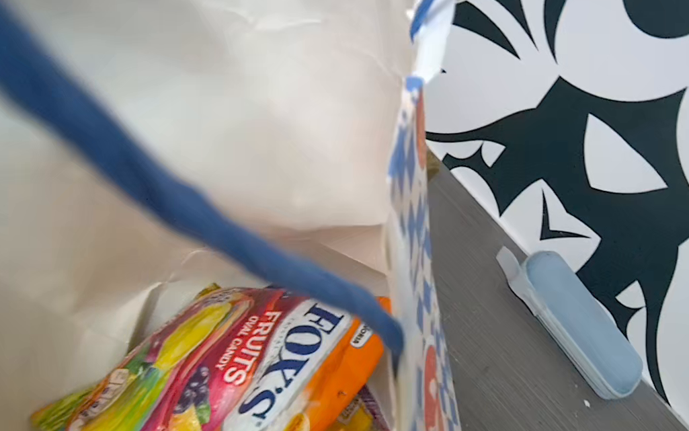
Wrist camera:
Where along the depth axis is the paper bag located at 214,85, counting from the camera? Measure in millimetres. 178
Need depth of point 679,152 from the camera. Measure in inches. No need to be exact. 18
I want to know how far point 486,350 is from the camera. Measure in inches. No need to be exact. 17
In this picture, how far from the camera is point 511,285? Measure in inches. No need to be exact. 20
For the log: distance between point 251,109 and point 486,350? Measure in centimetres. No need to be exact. 35
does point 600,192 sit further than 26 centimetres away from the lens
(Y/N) Y
